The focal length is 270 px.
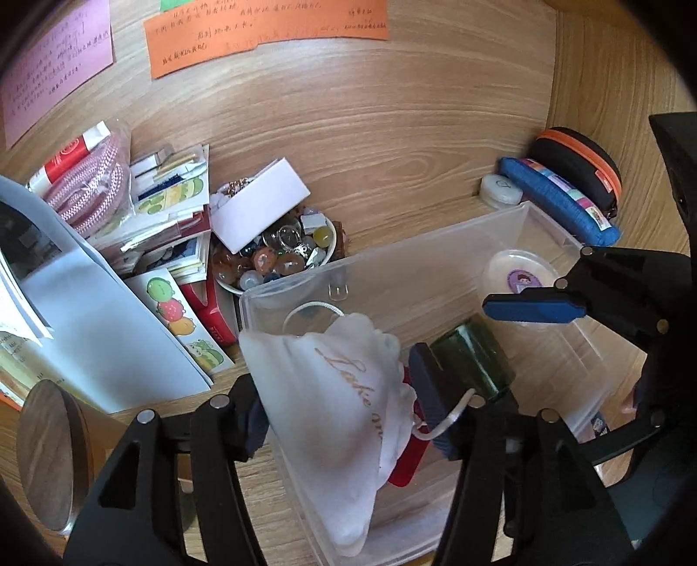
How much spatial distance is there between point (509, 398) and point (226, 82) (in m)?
0.310

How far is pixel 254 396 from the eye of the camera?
81 mm

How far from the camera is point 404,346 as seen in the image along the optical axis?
20.1cm

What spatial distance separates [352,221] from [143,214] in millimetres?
223

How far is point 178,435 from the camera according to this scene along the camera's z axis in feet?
0.202

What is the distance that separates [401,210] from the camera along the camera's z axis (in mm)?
318

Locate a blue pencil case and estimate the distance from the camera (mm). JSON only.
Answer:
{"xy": [562, 200], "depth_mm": 248}

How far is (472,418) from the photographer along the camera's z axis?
6.9 cm

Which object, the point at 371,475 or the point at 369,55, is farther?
the point at 369,55

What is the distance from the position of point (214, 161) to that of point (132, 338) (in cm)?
15.8

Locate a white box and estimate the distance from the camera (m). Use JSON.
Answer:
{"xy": [257, 204], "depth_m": 0.170}

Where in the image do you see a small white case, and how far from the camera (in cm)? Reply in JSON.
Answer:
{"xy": [500, 191], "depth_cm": 31.2}

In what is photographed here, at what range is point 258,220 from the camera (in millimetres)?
176

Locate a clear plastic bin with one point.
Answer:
(392,270)

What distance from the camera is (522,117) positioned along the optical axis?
28.2 cm

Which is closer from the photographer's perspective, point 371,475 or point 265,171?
point 371,475

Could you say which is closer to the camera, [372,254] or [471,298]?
[372,254]

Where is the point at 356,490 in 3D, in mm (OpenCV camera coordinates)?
(3, 76, 76)

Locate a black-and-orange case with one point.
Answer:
(579, 160)

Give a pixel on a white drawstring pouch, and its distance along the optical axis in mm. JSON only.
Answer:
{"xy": [335, 400], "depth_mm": 87}

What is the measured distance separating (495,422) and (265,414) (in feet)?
0.249

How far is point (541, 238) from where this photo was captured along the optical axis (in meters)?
0.199

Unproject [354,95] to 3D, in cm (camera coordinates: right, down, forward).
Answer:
(0.5, -17.3, 20.4)
